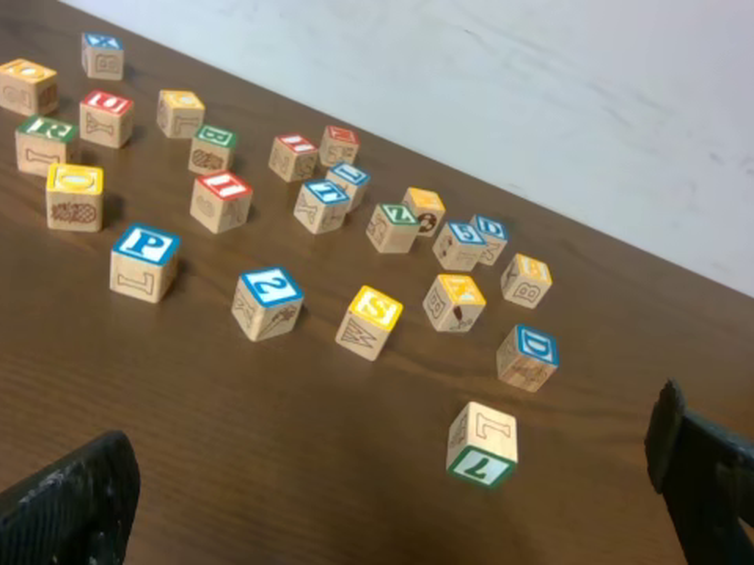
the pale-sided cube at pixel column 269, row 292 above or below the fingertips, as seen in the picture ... above
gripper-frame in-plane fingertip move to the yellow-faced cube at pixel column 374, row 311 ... 0.006 m left / 0.079 m down
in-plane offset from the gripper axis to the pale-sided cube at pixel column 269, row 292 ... 0.067 m left / 0.060 m down
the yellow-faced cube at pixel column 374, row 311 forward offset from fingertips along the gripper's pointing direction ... 0.211 m
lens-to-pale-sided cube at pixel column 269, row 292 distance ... 0.299 m
